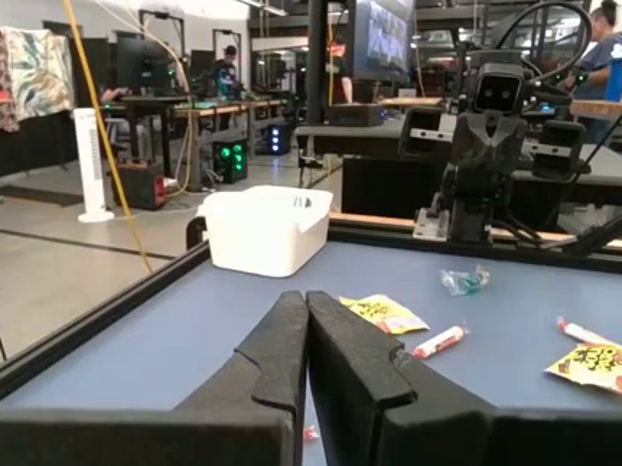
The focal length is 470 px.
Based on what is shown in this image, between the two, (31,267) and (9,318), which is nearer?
(9,318)

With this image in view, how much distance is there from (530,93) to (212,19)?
18.640 feet

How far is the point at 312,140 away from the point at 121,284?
6.026 ft

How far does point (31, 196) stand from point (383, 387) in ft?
17.467

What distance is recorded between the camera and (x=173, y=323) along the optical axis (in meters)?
0.493

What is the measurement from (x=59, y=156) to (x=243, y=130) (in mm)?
2385

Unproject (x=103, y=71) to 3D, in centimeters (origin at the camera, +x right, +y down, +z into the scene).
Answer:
(-208.7, -162.5, 450.6)

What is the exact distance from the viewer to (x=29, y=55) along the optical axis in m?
4.880

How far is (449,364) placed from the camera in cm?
44.3

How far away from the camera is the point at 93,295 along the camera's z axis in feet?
8.046

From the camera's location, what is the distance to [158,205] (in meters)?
4.209

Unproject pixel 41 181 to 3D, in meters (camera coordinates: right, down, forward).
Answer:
(-3.146, -0.608, 5.143)

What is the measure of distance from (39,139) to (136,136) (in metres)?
1.606

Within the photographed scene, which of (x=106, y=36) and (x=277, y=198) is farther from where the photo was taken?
(x=106, y=36)

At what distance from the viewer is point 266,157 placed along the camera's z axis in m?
5.735

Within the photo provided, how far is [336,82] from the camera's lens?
4.069 ft

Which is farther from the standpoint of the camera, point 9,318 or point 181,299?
point 9,318

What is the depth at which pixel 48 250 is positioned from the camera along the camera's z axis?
3107 millimetres

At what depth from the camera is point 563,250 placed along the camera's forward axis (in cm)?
70.0

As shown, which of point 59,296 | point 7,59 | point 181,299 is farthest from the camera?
point 7,59

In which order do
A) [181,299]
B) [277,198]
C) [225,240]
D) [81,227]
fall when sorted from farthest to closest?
[81,227], [277,198], [225,240], [181,299]

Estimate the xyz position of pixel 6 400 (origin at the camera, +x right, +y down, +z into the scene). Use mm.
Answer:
(-250, 138, 356)

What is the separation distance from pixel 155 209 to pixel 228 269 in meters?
3.774
